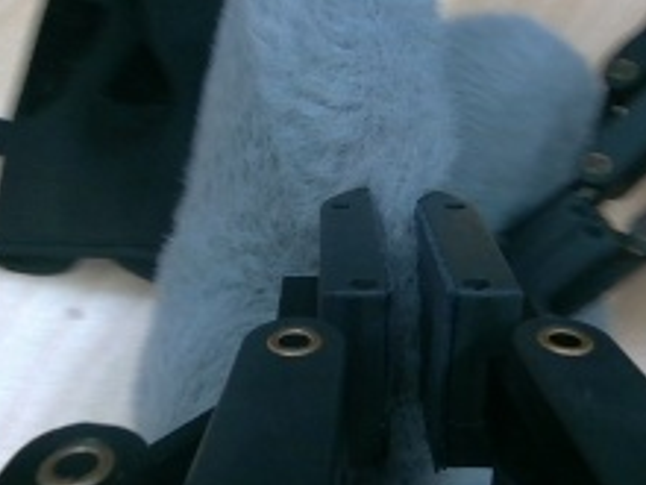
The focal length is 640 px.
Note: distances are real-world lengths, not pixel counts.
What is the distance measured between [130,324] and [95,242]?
27 millimetres

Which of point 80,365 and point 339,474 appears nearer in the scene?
point 339,474

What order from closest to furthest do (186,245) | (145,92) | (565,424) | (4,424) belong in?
(565,424), (186,245), (4,424), (145,92)

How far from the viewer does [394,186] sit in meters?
0.120

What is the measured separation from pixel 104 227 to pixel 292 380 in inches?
5.26

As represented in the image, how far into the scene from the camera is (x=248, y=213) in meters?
0.119

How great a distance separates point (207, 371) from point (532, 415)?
0.061 meters

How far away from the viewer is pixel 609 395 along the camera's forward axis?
0.063 meters

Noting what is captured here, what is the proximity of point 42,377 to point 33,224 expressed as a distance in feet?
0.146

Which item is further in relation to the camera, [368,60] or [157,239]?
[157,239]

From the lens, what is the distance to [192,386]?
110 millimetres

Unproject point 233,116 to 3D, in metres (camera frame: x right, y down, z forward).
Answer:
(-0.018, -0.025, 0.130)

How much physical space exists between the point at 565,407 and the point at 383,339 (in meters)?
0.027

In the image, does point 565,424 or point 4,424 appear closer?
point 565,424

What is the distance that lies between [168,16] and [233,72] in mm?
99

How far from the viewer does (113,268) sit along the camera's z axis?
201 millimetres

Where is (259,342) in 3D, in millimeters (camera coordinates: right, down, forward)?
(-7, 12, 75)

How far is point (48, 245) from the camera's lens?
18.7 centimetres

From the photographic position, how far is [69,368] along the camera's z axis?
18.8 centimetres

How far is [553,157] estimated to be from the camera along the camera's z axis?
153 millimetres

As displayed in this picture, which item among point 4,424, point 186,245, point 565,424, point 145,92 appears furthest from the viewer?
point 145,92

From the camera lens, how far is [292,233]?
11.7cm

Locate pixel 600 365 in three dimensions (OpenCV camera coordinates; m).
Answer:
(0.031, 0.014, 0.068)
